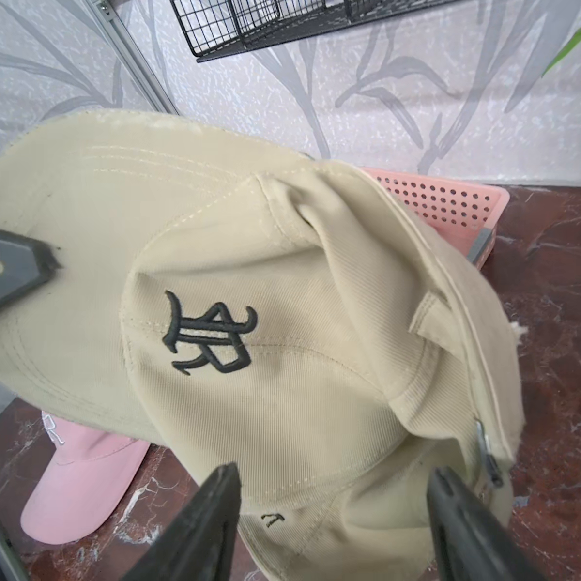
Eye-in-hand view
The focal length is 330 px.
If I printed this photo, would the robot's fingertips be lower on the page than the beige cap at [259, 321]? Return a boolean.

True

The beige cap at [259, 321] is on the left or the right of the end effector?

left

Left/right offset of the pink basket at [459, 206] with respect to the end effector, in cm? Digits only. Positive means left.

-17.1

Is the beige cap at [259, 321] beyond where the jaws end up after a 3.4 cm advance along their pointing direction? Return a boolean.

True

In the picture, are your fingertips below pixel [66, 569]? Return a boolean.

False

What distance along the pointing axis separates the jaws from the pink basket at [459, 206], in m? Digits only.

0.385

